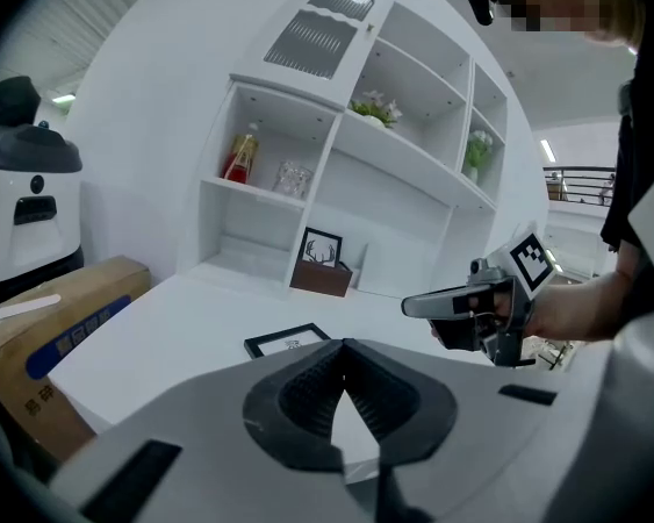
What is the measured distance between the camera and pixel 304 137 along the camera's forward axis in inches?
20.39

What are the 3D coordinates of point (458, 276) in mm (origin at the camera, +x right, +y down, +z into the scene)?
(584, 73, 666)

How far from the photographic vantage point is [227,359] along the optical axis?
0.228m

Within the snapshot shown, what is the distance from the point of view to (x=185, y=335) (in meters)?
0.233

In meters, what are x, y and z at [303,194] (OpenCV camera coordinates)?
(-0.059, -0.167, 0.418)

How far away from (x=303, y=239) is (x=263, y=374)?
588 mm

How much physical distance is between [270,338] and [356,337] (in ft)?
0.661

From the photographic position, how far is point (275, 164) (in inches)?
22.08

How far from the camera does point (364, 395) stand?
8.6 centimetres

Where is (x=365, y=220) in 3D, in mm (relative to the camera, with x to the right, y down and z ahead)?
(156, -169, 691)

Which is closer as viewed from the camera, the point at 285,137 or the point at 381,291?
the point at 285,137

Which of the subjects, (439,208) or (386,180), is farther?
(439,208)

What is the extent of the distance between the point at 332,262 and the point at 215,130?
540 mm

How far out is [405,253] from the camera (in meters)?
0.757

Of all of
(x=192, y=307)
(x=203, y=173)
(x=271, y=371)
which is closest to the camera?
(x=271, y=371)

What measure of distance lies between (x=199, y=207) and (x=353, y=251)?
1.823ft

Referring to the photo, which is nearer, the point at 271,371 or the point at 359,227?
the point at 271,371

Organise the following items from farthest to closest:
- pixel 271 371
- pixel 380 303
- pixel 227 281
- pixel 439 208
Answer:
pixel 439 208 > pixel 380 303 > pixel 227 281 > pixel 271 371

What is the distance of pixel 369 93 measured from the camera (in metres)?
0.423

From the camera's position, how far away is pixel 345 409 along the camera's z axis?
0.685 ft

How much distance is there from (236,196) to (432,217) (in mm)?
854

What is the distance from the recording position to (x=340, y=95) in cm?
31.7

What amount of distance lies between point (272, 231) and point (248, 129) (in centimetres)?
35.3
